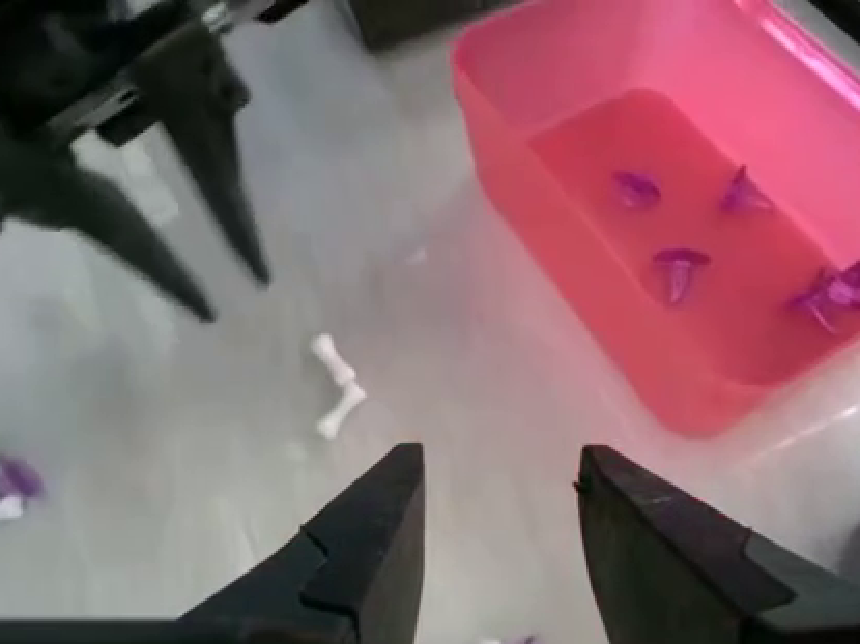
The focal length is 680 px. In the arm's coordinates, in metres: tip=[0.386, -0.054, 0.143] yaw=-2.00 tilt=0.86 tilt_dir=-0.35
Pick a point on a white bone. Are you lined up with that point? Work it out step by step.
White bone: at (342, 406)
Spot straight below the gripper: (523, 613)
Error right in the image ≈ -0.068 m
Error up in the image ≈ 0.078 m
Image right, in the arm's axes = (cos(yaw), sin(yaw)) = (cos(-2.00), sin(-2.00)) = (-0.416, -0.909)
Image up, in the arm's axes = (-sin(yaw), cos(yaw)) = (0.909, -0.416)
Move = error right · image right + error up · image up = -0.068 · (-0.416, -0.909) + 0.078 · (0.909, -0.416) = (0.099, 0.029) m
New position = tip + move = (0.386, -0.054) + (0.099, 0.029) = (0.485, -0.025) m
Distance to move = √(0.099² + 0.029²) = 0.103 m
Lined up (within 0.02 m)? 0.103 ≥ 0.02, so no
